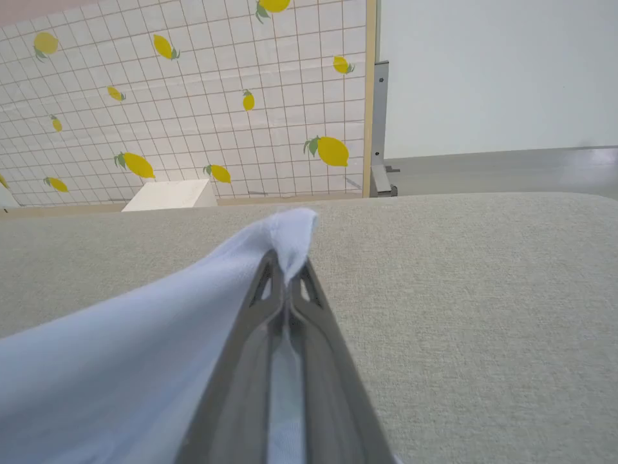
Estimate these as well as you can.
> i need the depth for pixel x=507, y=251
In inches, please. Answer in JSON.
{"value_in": 12.4}
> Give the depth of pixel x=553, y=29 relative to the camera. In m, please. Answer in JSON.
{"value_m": 0.842}
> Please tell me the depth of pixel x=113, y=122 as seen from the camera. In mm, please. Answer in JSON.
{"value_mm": 846}
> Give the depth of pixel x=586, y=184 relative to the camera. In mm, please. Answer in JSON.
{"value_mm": 998}
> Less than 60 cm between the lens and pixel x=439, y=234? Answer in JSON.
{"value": true}
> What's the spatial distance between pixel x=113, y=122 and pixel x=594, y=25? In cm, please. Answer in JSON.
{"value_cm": 129.9}
